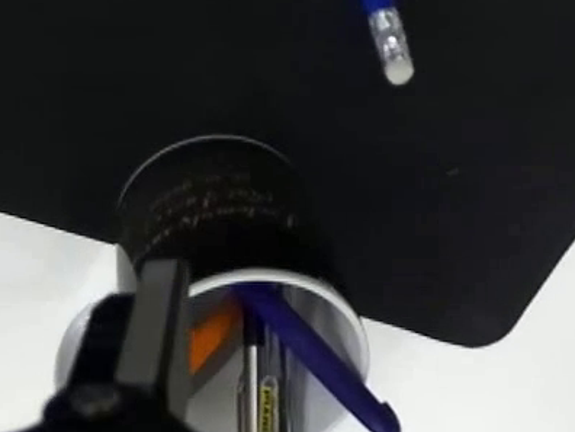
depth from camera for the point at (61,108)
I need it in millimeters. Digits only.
390

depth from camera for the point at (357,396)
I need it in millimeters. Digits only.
350

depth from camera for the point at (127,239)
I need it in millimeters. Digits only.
387

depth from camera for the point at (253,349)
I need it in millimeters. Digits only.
377

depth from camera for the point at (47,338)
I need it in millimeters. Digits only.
451

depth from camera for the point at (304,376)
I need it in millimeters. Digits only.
380

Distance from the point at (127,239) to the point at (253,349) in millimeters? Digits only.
65

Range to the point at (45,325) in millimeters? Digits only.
447

